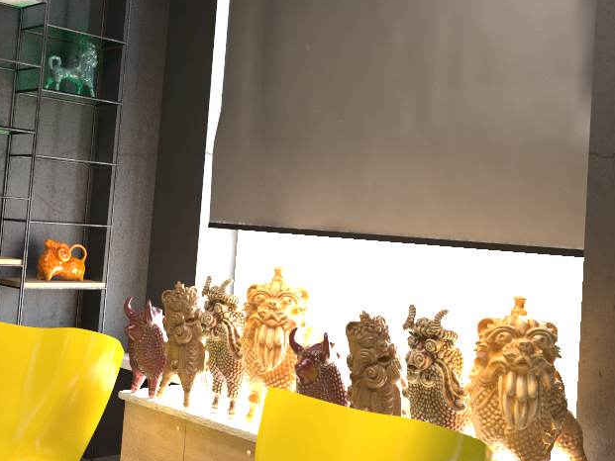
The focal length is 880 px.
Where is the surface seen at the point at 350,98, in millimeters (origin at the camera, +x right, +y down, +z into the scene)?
(198, -617, 4051)

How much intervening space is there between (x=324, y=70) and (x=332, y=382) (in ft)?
5.30

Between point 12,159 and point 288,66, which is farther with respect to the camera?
point 12,159

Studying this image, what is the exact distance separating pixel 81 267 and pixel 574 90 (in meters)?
2.76

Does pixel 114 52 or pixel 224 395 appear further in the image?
pixel 114 52

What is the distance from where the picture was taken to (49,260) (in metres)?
4.61

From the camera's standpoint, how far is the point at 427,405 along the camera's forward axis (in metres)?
2.95

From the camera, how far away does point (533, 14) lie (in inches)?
134

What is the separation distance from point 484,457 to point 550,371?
0.50 m

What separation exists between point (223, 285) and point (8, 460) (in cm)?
103

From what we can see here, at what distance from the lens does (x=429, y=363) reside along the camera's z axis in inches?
114

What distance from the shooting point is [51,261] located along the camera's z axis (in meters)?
4.62

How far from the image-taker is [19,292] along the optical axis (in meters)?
4.42

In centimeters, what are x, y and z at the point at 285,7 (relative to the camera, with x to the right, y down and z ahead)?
(-11, -112, 435)

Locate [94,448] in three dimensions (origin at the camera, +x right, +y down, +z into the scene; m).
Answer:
(-1.16, 1.19, 4.89)

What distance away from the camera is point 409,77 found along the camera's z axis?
3.82 metres

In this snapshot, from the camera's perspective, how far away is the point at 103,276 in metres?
4.86

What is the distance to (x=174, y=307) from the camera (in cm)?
381

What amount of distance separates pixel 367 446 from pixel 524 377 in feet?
1.97

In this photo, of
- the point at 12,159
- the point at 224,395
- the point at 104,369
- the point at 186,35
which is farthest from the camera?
the point at 186,35

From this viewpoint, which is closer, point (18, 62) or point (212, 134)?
point (18, 62)

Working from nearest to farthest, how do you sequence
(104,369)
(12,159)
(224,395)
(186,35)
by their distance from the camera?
(104,369) < (224,395) < (12,159) < (186,35)

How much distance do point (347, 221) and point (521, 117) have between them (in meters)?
0.99
